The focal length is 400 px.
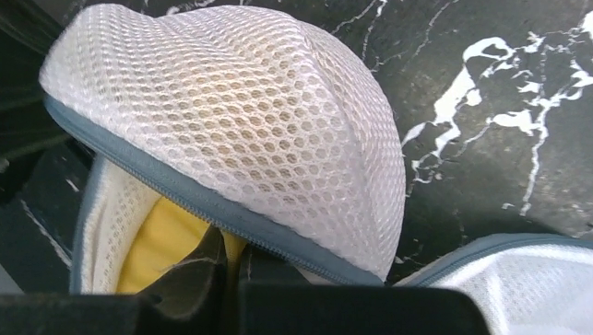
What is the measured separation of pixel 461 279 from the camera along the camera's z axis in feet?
0.664

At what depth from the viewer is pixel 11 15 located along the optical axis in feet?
0.409

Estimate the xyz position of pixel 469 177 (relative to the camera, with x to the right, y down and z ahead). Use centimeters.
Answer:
(9.0, 0.5, 21.6)

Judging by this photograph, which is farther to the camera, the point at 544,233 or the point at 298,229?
the point at 544,233

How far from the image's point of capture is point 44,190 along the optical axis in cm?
29.1

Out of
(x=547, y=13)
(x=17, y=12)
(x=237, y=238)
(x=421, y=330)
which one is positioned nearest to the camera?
(x=421, y=330)

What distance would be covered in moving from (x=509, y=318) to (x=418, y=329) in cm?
20.1

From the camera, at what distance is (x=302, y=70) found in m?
0.109

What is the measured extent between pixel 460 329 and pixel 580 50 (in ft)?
0.722

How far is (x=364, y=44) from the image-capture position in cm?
22.7

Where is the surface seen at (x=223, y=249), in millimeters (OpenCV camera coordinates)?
(-19, 22, 103)

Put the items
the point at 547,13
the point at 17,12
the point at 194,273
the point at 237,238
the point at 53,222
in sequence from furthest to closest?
1. the point at 53,222
2. the point at 547,13
3. the point at 17,12
4. the point at 237,238
5. the point at 194,273

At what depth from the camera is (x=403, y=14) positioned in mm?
222

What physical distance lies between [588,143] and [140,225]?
0.682 feet

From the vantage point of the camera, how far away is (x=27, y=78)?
14.2 cm

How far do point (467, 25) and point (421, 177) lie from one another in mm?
81

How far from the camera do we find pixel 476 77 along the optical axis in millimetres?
214

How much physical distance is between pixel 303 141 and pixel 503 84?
153 millimetres

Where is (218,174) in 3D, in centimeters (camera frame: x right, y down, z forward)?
(-1.9, 0.2, 9.6)

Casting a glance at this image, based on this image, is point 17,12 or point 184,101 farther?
point 17,12

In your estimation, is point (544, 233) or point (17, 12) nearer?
point (17, 12)

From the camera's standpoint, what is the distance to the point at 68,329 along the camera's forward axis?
3.0 cm

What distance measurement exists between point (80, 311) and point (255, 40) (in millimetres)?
99
